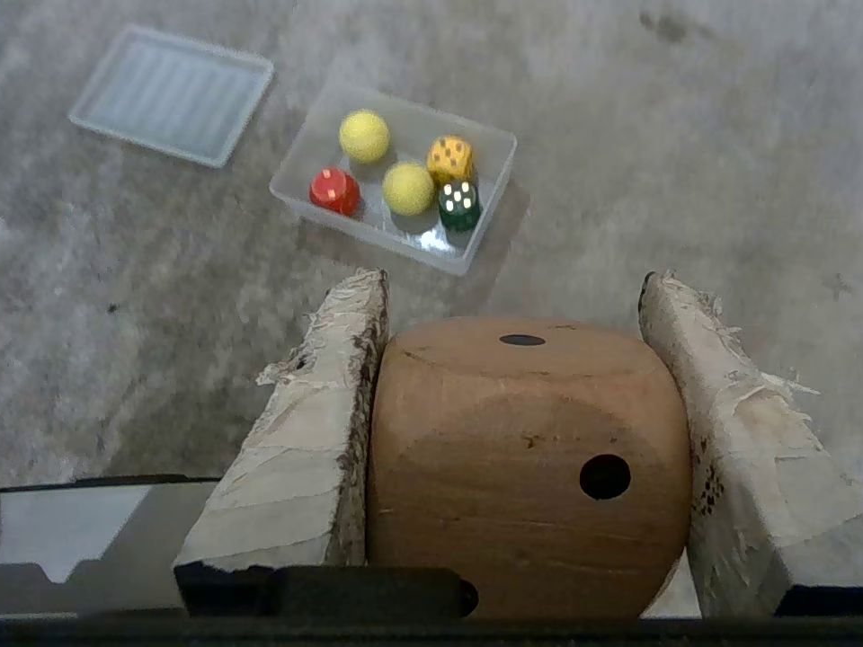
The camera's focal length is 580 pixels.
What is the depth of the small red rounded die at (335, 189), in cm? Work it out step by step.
True size ≈ 6.1 cm
Opposite edges: (313, 180), (359, 199)
Size in the image = sqrt((359 - 313)^2 + (199 - 180)^2) = 50 px
Distance from the camera = focal length * true size / size in the image = 580 * 6.1 / 50 = 70.8 cm
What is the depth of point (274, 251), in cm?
77.1
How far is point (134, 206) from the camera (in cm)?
81.3
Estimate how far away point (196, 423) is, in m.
0.716
